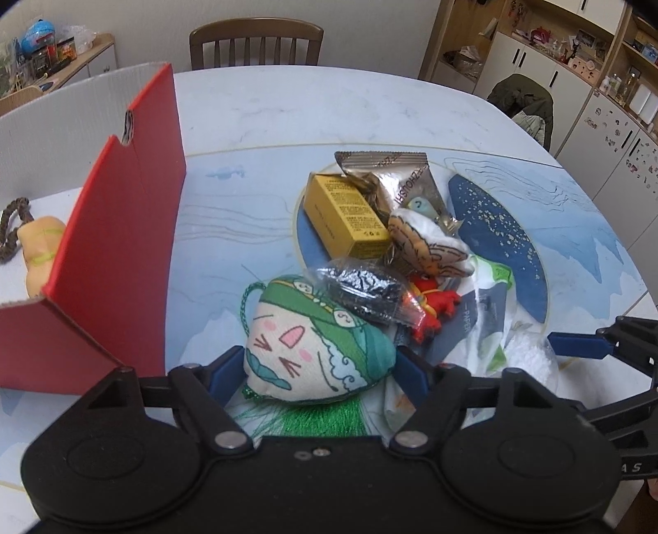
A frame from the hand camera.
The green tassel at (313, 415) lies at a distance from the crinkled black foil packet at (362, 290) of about 7.0 centimetres.
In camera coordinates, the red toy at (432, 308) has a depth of 15.9 centimetres.
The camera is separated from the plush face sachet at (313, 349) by 12.5 centimetres.
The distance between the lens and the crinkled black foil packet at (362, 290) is 15.8 centimetres.
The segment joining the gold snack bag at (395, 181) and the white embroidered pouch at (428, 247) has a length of 6.8 centimetres.
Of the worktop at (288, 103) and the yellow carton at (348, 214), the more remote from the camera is the worktop.
